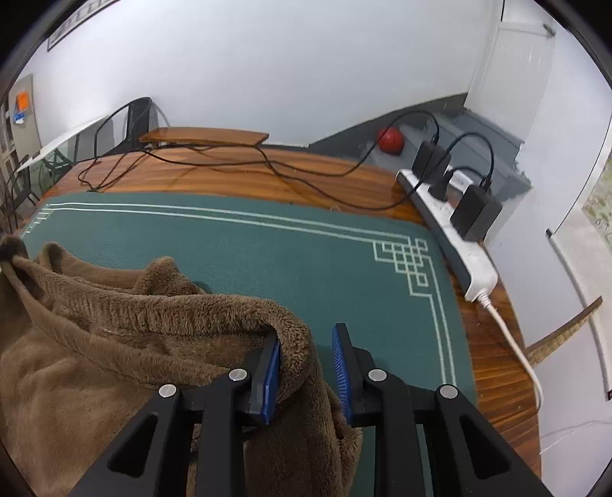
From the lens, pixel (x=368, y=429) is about 5.6 inches away.
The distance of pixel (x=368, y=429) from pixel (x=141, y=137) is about 78.0 inches.
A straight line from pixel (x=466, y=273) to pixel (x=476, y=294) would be 1.1 inches long.
